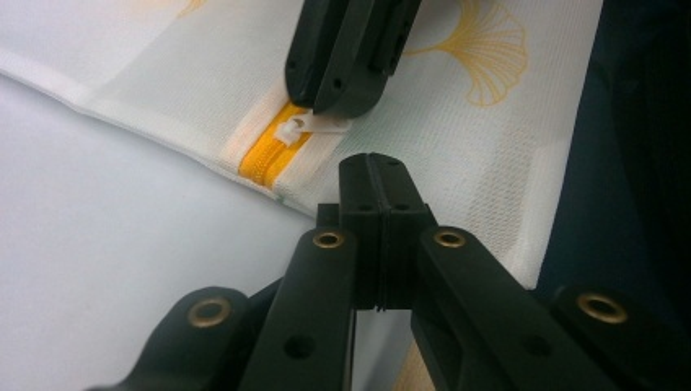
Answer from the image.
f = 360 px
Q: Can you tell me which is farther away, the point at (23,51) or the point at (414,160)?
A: point at (23,51)
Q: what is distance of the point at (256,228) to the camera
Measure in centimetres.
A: 11.0
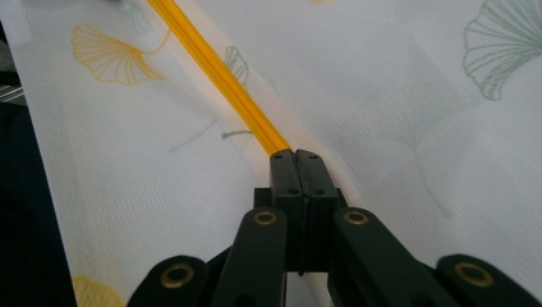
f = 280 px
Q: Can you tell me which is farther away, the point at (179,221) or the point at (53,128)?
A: point at (53,128)
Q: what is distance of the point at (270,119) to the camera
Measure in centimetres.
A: 12.3
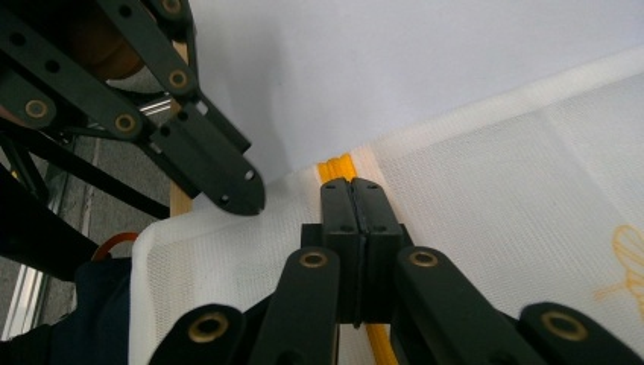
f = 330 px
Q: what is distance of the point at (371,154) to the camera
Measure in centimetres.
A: 11.9
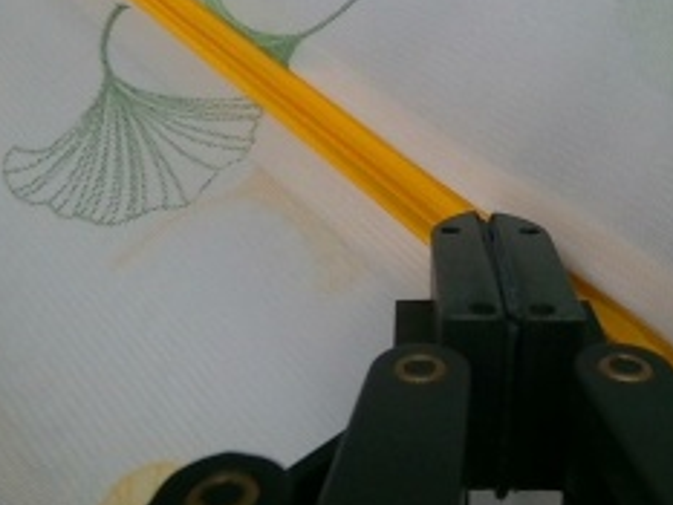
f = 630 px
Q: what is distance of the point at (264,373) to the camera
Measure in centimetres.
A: 11.1
